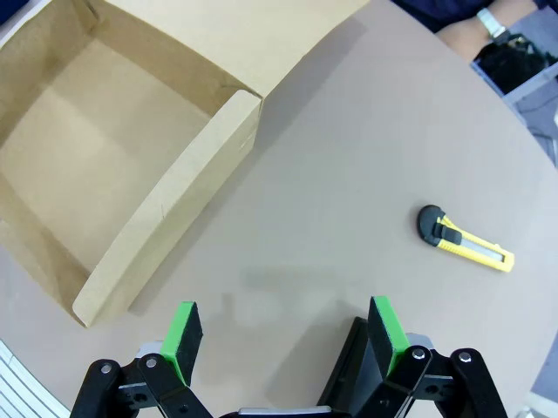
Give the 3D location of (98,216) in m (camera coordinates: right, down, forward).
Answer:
(-0.157, 0.001, 0.244)

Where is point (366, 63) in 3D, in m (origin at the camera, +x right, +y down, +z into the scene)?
(0.095, -0.165, 0.307)

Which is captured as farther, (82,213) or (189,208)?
(82,213)

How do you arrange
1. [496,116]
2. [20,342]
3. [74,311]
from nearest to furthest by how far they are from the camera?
[74,311], [20,342], [496,116]

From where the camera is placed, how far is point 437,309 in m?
0.278

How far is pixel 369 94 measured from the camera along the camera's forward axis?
0.300 metres

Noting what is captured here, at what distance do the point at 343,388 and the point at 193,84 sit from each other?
0.291 meters

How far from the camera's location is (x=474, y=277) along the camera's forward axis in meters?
0.290

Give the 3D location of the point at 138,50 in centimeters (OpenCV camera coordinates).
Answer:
(-12.9, -15.0, 24.2)

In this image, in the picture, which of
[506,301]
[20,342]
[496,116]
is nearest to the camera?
[20,342]

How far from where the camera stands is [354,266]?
272 mm

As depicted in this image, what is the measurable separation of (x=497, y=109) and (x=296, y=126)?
0.282 m

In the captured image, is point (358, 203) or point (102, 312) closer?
point (102, 312)

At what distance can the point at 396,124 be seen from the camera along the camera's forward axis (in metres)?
0.300

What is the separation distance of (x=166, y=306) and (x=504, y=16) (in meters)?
0.585

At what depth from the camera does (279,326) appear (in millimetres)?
255

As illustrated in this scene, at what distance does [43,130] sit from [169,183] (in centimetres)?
19.9

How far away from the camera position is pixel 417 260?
11.10 inches

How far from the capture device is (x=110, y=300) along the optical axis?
17.2cm

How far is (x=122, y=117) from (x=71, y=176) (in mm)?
72

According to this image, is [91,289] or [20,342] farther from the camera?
[20,342]

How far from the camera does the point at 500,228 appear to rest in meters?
0.304

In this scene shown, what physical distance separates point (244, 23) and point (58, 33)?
20.2 centimetres
